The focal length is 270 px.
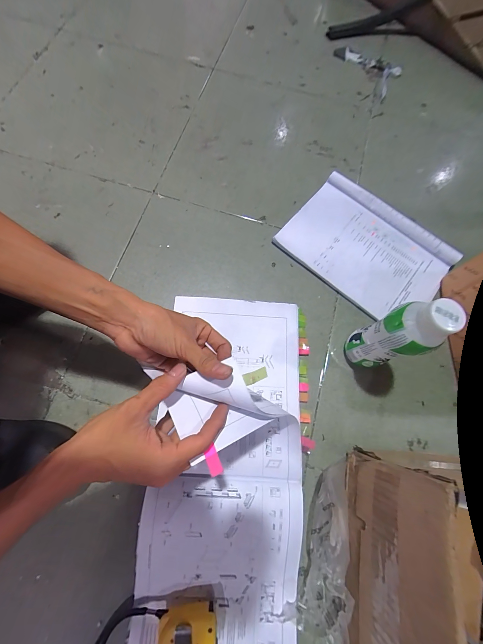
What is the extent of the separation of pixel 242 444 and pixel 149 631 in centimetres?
24.8

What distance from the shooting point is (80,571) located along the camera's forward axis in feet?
1.164

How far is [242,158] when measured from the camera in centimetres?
57.5

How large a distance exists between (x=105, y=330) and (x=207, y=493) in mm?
255

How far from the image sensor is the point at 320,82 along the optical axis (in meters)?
0.644

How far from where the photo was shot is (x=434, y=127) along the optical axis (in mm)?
617

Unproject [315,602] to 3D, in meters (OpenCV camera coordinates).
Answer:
(0.097, 0.363, 0.350)

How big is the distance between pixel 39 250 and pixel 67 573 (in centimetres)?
41.1

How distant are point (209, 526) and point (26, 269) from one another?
0.364 meters

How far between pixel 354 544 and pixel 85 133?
857 mm

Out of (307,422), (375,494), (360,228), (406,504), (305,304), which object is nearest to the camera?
(406,504)

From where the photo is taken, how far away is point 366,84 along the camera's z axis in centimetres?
65.6

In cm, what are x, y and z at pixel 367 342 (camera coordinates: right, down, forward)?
(18.2, 3.0, 39.0)

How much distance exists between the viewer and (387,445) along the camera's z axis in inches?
16.46

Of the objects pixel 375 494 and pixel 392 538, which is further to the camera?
pixel 375 494

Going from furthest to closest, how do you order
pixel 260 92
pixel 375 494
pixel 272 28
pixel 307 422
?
1. pixel 272 28
2. pixel 260 92
3. pixel 307 422
4. pixel 375 494

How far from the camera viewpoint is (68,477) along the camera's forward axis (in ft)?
0.752

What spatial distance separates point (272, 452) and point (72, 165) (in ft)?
2.127

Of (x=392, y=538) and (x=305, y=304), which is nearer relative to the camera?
(x=392, y=538)

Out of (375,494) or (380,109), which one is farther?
(380,109)

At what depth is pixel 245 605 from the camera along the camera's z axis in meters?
0.351

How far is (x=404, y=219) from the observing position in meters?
0.516

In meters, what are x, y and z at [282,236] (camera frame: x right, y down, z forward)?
(0.079, -0.164, 0.523)
